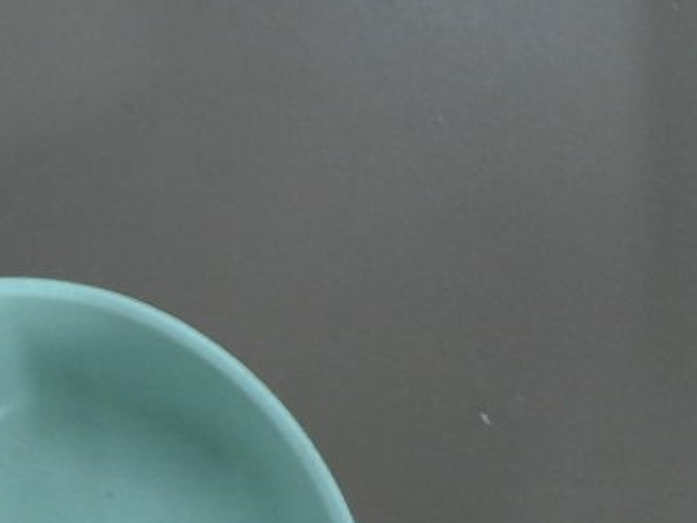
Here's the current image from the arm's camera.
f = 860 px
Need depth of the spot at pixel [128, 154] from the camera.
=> The depth is 273 millimetres.
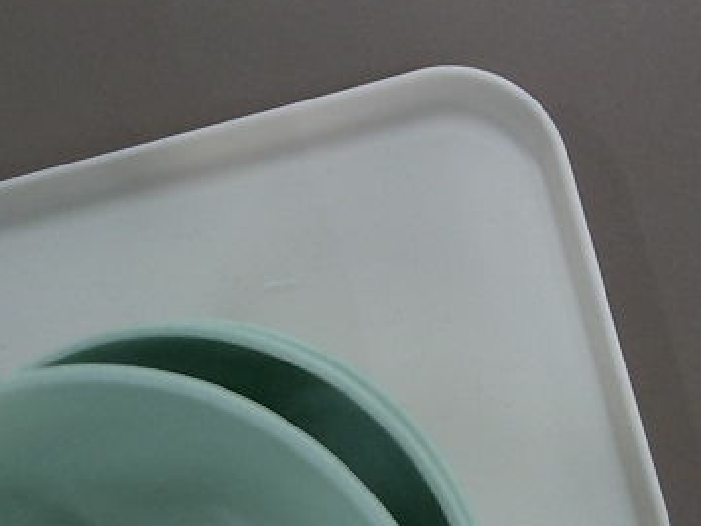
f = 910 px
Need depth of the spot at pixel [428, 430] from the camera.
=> The depth is 259 millimetres.
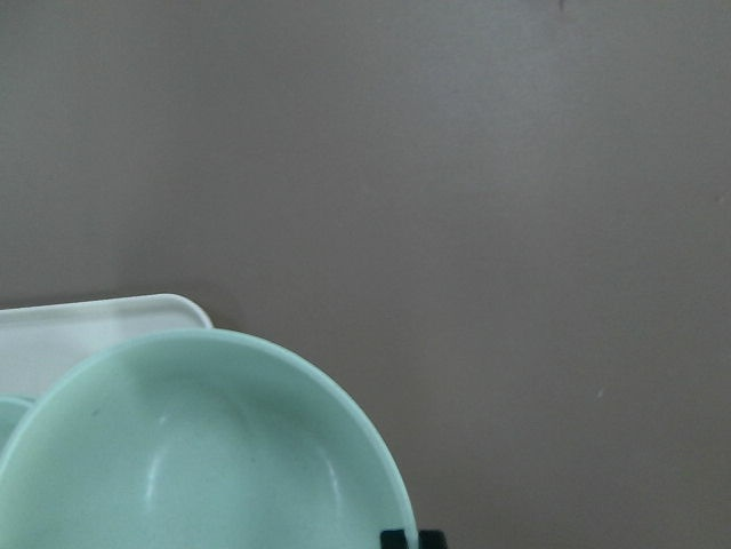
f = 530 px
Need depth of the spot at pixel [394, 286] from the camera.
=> The depth is 338 millimetres.
